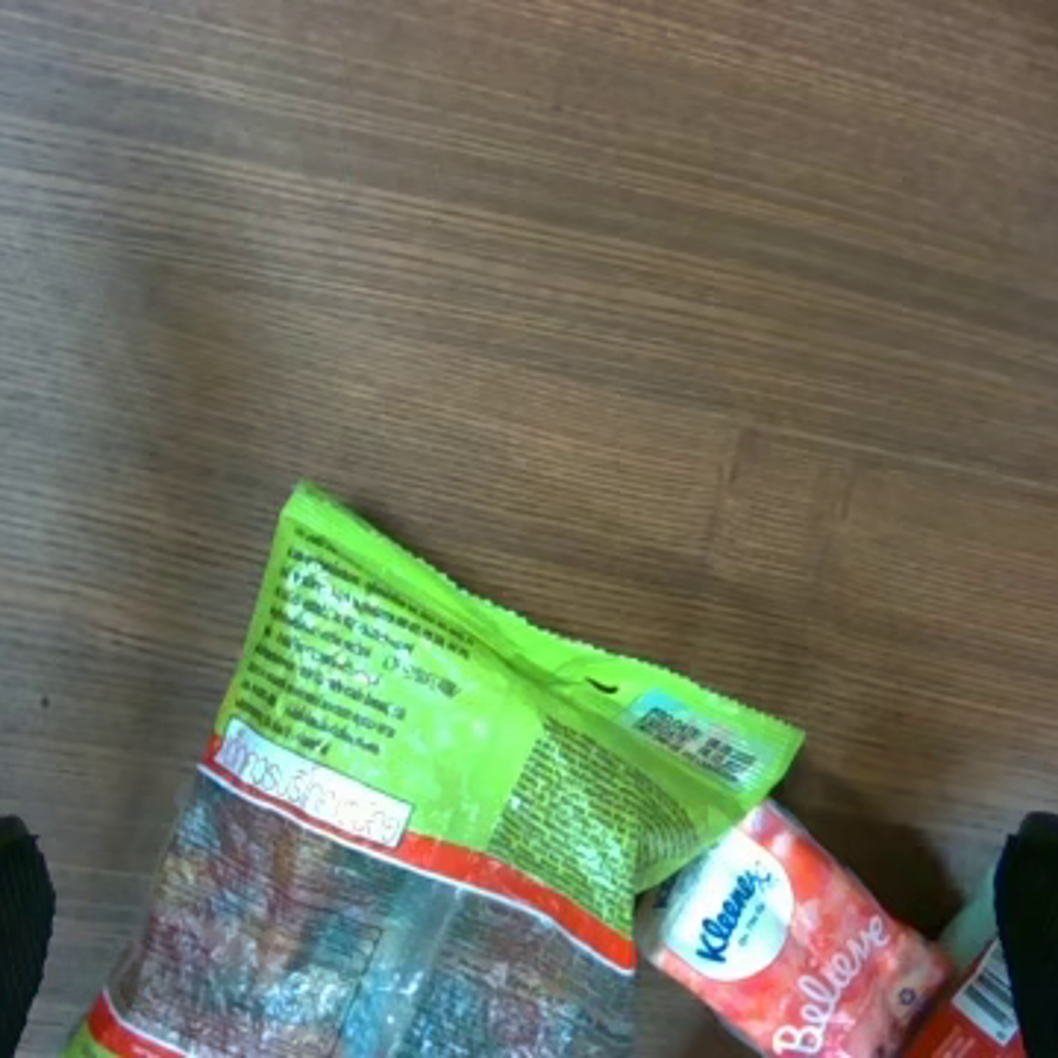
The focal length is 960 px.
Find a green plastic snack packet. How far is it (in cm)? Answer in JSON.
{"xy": [471, 774], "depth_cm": 22.2}
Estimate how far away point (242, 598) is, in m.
0.253
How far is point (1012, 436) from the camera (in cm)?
29.0
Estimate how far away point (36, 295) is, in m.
0.247
